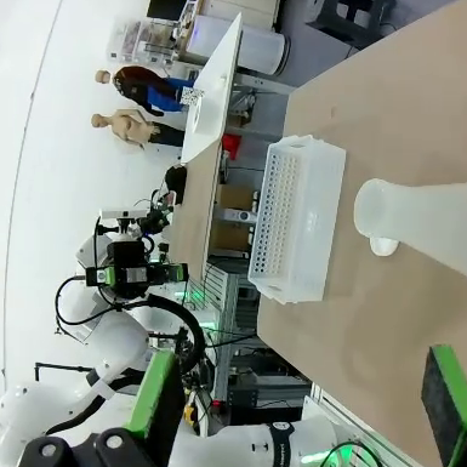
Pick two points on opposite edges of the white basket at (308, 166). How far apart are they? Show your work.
Physical size ~ 27.9 cm
Edge pixels: (283, 303), (309, 136)
Size in the image = sqrt((309 - 283)**2 + (303 - 136)**2) = 169 px
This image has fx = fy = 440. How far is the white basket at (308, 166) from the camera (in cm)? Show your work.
Depth = focal length * physical size / size in the image = 440 * 27.9 / 169 = 72.6 cm
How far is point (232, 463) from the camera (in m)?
0.77
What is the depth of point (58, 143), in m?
4.17
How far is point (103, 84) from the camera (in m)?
4.19
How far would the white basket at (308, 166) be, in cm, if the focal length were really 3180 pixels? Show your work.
Depth = focal length * physical size / size in the image = 3180 * 27.9 / 169 = 525.0 cm
